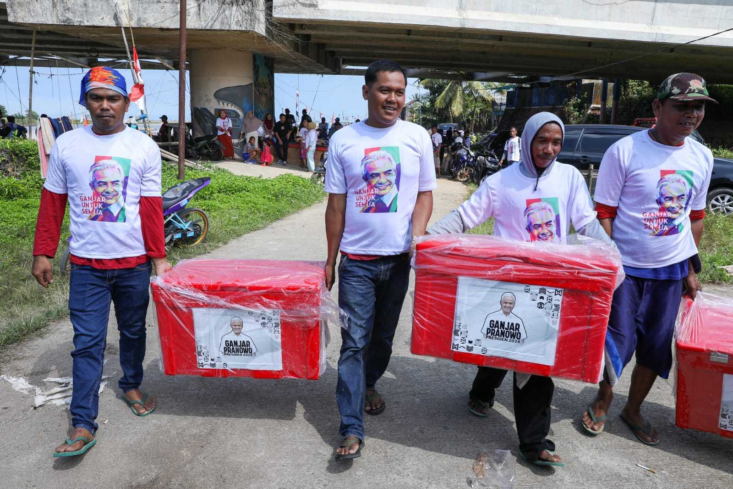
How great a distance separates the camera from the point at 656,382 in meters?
3.89

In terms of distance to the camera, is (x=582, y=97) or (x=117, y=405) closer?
(x=117, y=405)

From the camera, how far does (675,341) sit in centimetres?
290

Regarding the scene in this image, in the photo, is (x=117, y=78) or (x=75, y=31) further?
(x=75, y=31)

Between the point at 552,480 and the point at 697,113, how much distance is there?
1991mm

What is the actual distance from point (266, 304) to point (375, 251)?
630mm

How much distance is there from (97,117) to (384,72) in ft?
4.84

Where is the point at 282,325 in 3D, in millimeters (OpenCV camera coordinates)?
(-439, 422, 2918)

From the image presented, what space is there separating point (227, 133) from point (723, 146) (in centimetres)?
2263

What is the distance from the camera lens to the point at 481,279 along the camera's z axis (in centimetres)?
263

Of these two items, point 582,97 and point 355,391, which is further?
point 582,97

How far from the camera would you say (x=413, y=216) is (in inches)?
119

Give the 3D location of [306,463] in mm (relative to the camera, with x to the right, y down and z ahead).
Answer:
(-303, 1102, 2809)

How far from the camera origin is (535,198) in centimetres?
286

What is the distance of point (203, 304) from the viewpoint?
293 centimetres

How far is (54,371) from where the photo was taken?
3.81m

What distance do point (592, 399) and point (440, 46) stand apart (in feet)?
57.1

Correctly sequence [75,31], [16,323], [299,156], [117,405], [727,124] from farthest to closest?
[727,124] > [299,156] > [75,31] > [16,323] > [117,405]

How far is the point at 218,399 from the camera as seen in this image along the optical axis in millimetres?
3475

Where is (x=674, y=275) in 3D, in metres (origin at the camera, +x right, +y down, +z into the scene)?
(1.66, 0.17, 3.02)

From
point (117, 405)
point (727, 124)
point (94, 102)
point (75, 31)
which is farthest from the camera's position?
point (727, 124)

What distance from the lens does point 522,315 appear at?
2604 mm

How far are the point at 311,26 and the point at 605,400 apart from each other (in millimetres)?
15371
